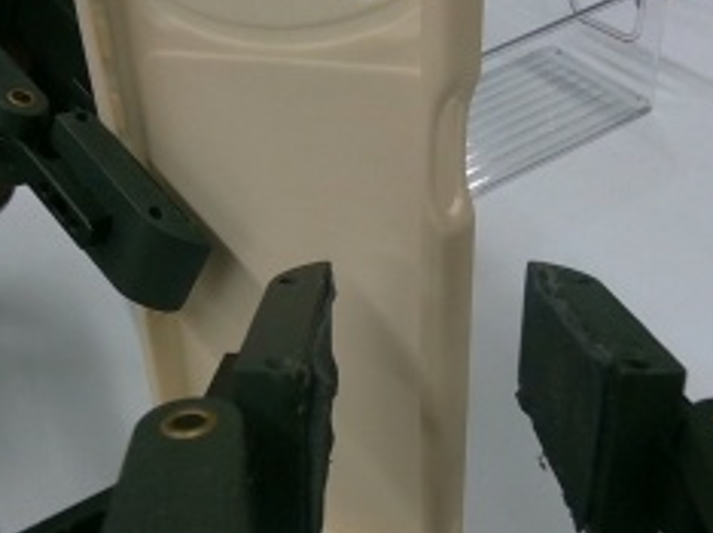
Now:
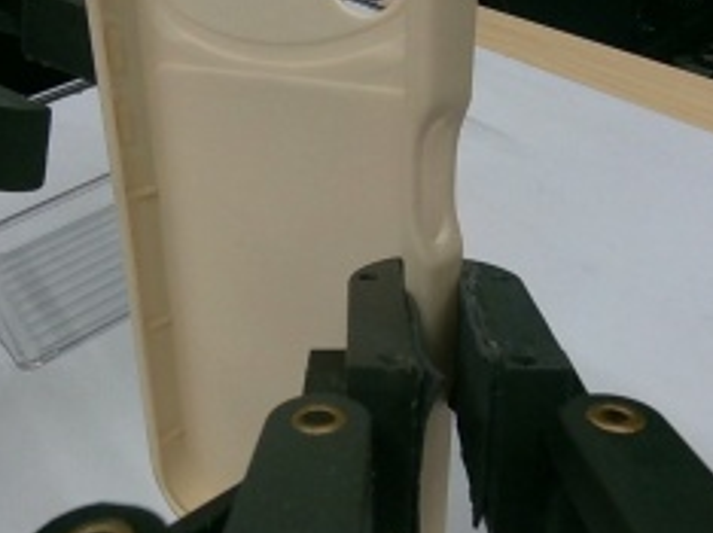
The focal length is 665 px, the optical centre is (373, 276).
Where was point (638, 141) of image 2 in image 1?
out of view
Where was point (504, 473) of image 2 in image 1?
on the gripper
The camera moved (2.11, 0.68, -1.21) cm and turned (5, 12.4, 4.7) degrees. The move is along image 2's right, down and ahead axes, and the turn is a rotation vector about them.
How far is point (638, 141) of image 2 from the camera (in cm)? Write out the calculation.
Match in image 1: out of view, so can't triangulate
Depth ≈ 38.1 cm
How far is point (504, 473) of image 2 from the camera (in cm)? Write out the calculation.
Match in image 1: it moves with the camera, so can't triangulate
Depth ≈ 7.6 cm
